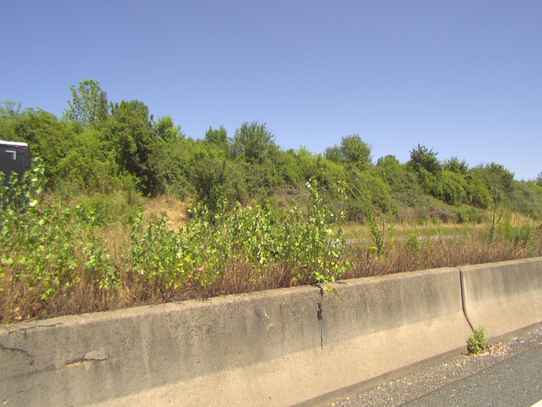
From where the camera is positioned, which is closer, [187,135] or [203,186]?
[203,186]

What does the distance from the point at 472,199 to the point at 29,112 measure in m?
54.8

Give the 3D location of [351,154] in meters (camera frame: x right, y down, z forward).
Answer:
(9.87, -5.80, 43.38)

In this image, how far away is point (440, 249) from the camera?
4.85 meters

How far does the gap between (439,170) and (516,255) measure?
4871 centimetres

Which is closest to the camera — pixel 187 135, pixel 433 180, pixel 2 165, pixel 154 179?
pixel 2 165

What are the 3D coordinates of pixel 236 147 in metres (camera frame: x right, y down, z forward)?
(-3.41, -5.28, 33.67)

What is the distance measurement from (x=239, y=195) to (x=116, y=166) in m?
10.4

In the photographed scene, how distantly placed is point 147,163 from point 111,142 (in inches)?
140

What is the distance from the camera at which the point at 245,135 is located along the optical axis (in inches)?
1363

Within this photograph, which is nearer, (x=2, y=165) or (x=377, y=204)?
(x=2, y=165)

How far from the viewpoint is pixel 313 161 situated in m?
37.0

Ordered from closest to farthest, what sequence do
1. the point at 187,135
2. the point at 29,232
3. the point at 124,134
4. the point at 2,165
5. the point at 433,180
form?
the point at 29,232 < the point at 2,165 < the point at 124,134 < the point at 187,135 < the point at 433,180

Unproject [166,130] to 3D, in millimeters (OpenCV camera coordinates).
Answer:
(-11110, -7397, 36239)

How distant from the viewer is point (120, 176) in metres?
24.9

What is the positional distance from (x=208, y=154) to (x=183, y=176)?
2749 mm

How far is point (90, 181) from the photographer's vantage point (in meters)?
23.9

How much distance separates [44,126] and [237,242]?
84.3 feet

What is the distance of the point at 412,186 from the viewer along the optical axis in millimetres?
43239

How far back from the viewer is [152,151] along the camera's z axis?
87.7ft

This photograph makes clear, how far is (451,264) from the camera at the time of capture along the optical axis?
4158mm

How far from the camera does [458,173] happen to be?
50.3 meters

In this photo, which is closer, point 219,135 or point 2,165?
point 2,165
